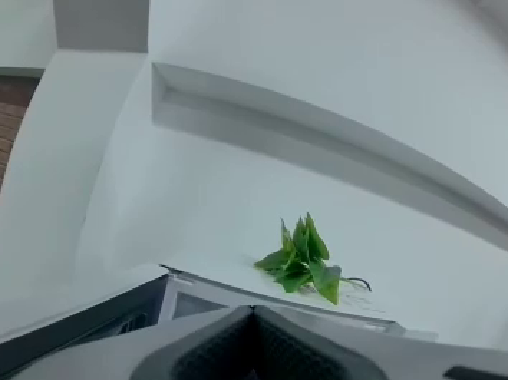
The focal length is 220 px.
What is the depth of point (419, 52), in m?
0.635
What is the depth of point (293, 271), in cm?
34.1
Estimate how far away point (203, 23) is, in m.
0.570
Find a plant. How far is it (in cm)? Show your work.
Position in the image: (300, 257)
Endpoints: (281, 239), (339, 286)
Apparent size = √((339 − 281)² + (286 − 239)²) = 75 px
Actual size ≈ 12.2 cm
Depth = focal length × actual size / apparent size = 220 × 12.2 / 75 = 35.8 cm
